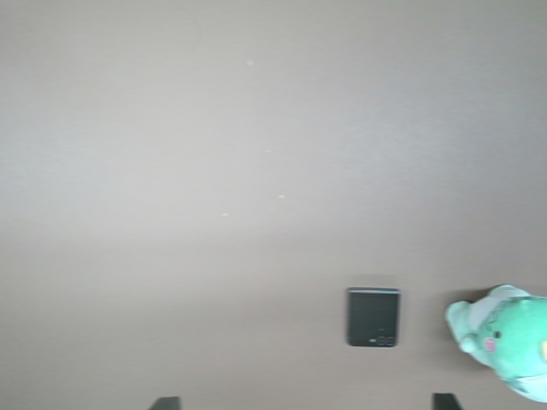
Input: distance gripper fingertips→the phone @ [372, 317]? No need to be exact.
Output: 17 inches
